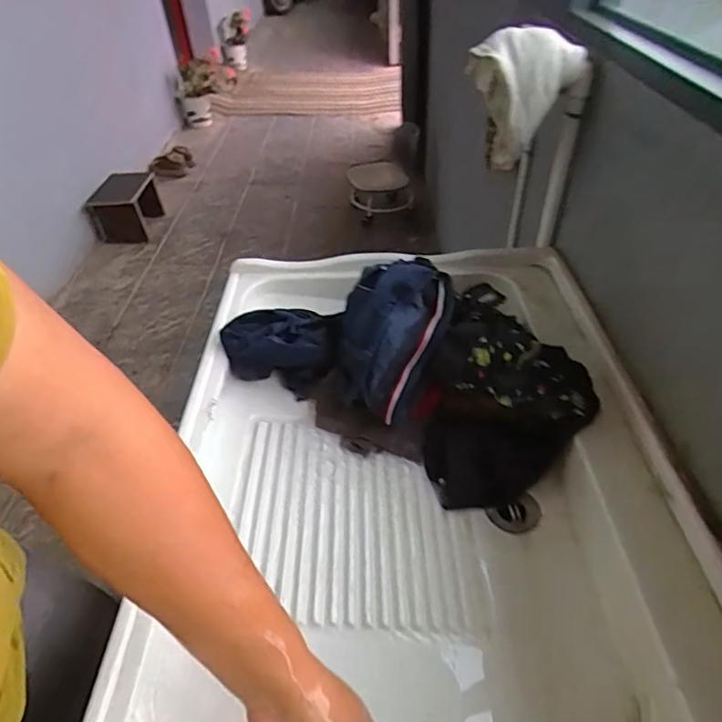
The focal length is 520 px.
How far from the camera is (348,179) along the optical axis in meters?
2.69

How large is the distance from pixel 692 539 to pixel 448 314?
347 mm

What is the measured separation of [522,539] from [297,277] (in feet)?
1.78

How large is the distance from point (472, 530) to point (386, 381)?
204 mm

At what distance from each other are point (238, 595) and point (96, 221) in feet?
8.23

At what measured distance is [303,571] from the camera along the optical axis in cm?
54.8

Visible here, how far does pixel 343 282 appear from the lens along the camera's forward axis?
0.88m

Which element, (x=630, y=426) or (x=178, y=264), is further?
(x=178, y=264)

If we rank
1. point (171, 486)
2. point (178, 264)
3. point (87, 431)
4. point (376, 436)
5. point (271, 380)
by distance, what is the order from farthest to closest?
point (178, 264) → point (271, 380) → point (376, 436) → point (171, 486) → point (87, 431)

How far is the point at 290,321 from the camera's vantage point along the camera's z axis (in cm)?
74.2

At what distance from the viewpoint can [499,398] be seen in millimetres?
609

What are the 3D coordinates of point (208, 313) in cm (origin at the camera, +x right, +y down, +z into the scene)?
(-64.8, -20.3, 219.5)

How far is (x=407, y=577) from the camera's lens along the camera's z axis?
55.9 centimetres

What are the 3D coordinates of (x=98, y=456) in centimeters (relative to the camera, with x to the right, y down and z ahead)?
(-14.2, 5.1, 27.9)

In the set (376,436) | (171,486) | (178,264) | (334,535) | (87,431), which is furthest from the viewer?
(178,264)

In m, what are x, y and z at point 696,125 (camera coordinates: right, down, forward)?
(0.336, -0.236, 0.519)

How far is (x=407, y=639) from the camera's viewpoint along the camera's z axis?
0.51 metres

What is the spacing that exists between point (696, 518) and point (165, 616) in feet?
1.62

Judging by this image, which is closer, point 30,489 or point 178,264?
point 30,489

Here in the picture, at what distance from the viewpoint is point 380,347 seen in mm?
636

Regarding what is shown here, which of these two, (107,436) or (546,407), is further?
(546,407)

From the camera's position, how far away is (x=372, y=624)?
20.32 inches

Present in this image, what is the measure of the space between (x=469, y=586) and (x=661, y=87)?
0.58m
